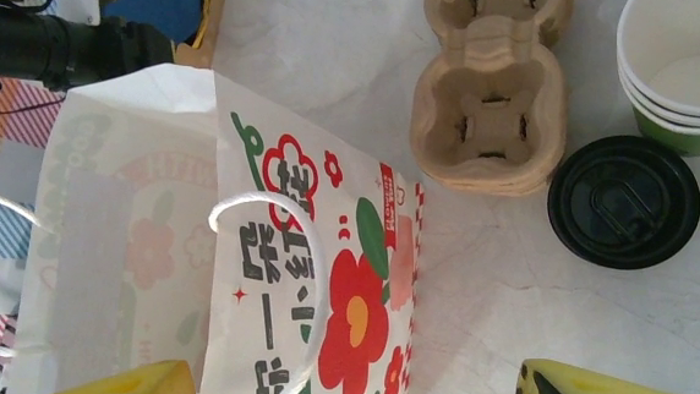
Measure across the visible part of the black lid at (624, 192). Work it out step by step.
Physical span ≈ 9.0 cm
Edges: (624, 136), (624, 268)
Apparent span = 268 − 136 = 132 px
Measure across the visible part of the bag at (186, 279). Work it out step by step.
Physical span ≈ 26.8 cm
Edges: (29, 251), (411, 321)
Apparent span = √((411 − 29)² + (321 − 251)²) = 388 px
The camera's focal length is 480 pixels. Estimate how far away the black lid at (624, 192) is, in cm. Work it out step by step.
Distance from the camera = focal length × physical span ÷ apparent span = 480 × 9.0 ÷ 132 = 32.7 cm
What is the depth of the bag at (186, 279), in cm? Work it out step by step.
Distance from the camera = focal length × physical span ÷ apparent span = 480 × 26.8 ÷ 388 = 33.2 cm
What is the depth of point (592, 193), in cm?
34.2
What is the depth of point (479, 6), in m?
0.397
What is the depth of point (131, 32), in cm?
45.8
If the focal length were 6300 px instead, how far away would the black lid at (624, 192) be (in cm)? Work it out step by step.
Distance from the camera = focal length × physical span ÷ apparent span = 6300 × 9.0 ÷ 132 = 429.5 cm
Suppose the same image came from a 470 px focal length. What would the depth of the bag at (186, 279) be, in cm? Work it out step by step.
Distance from the camera = focal length × physical span ÷ apparent span = 470 × 26.8 ÷ 388 = 32.5 cm
